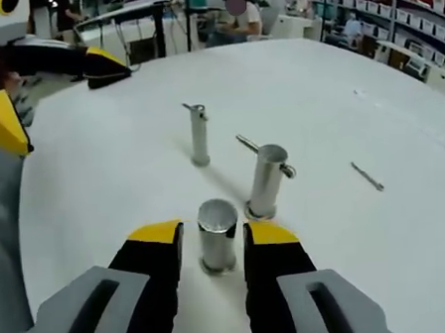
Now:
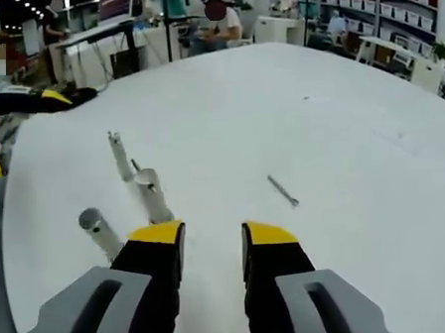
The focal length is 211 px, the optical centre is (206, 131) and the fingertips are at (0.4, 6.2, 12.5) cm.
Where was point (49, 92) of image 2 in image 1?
[95, 49]
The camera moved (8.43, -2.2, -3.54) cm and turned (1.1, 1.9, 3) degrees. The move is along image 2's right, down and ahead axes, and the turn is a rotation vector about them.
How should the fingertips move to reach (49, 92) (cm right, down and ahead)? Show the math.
Same point in image 1: (95, 49)
Lens distortion: too large to triangulate
Depth ≈ 22.2 cm
Right of the camera ≈ -21.1 cm
Down from the camera ≈ -5.2 cm
From the fingertips = (right, down, depth) - fingertips = (-21.1, -5.2, 22.2) - (0.4, 6.2, 12.5) = (-21.5, -11.4, 9.7) cm
Is that point where the fingertips would close? no
